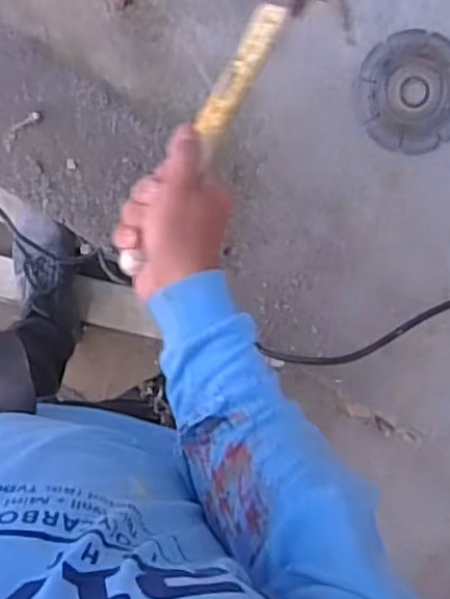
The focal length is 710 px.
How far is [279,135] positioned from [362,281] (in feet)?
0.51

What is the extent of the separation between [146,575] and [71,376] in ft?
3.64

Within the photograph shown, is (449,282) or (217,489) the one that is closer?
(217,489)

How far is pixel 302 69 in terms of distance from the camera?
62.0 cm

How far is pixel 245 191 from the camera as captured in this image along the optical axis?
25.28 inches

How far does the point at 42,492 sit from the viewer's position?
1.098 ft

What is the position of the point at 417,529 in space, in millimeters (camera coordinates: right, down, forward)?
(385, 465, 1486)

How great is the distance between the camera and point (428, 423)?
0.70 metres

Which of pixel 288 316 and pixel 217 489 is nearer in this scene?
pixel 217 489

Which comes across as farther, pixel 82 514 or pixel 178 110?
pixel 178 110

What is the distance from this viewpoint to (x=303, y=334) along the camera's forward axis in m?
0.67

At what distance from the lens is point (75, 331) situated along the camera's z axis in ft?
4.44

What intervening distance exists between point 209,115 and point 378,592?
335 mm

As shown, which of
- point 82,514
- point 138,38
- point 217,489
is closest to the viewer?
point 82,514

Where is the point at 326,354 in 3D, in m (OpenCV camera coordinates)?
(0.093, 0.050, 0.672)

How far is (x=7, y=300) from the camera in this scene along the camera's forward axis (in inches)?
52.57

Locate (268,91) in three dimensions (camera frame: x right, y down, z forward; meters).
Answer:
(0.038, -0.185, 0.626)

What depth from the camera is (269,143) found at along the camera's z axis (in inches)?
24.99

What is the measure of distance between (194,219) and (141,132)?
0.18 metres

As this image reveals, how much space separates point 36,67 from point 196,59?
0.14m

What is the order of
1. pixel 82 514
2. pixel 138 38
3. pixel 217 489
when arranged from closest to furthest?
1. pixel 82 514
2. pixel 217 489
3. pixel 138 38

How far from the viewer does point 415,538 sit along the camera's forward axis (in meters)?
1.49
